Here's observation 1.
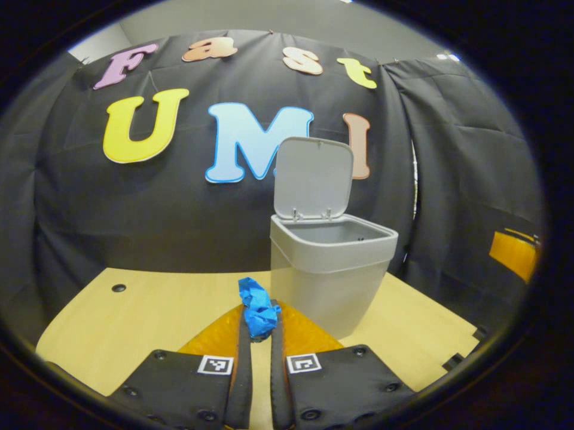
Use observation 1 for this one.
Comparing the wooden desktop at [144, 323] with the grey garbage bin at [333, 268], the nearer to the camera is the grey garbage bin.
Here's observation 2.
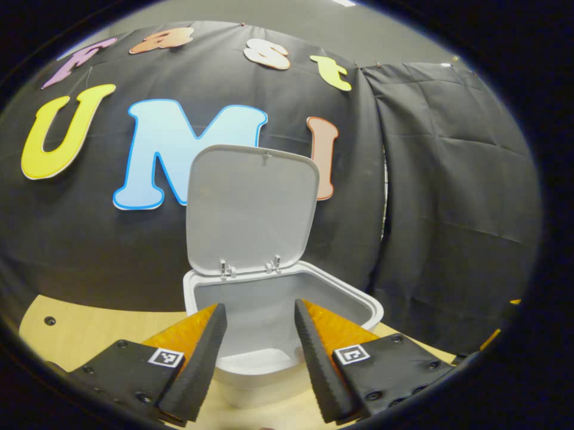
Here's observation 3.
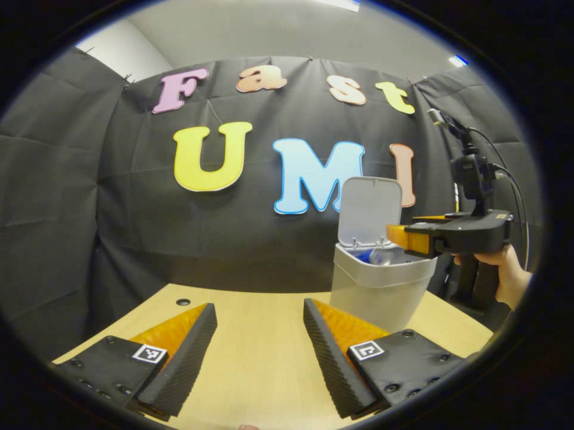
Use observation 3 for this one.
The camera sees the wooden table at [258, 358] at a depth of 0.35 m.
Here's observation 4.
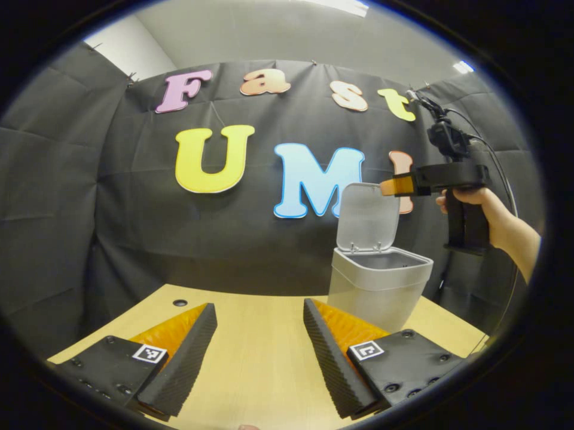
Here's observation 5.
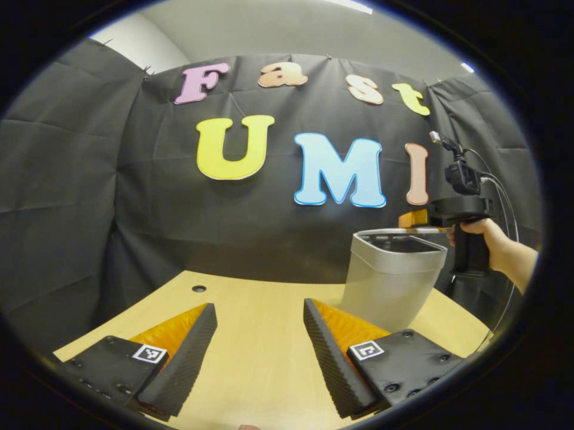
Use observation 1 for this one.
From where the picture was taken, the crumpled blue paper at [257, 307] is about 0.11 m away.
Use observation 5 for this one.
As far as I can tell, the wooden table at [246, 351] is 0.34 m from the camera.
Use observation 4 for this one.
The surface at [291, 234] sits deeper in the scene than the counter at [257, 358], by 0.41 m.
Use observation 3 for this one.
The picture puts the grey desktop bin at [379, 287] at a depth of 0.32 m.
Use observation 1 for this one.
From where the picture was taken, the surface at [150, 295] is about 0.44 m away.
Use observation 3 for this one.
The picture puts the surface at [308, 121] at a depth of 0.73 m.
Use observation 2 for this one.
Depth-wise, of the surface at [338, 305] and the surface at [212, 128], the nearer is the surface at [338, 305].
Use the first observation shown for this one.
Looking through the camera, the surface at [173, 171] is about 0.53 m away.
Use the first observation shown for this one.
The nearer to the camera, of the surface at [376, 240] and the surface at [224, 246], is the surface at [376, 240].
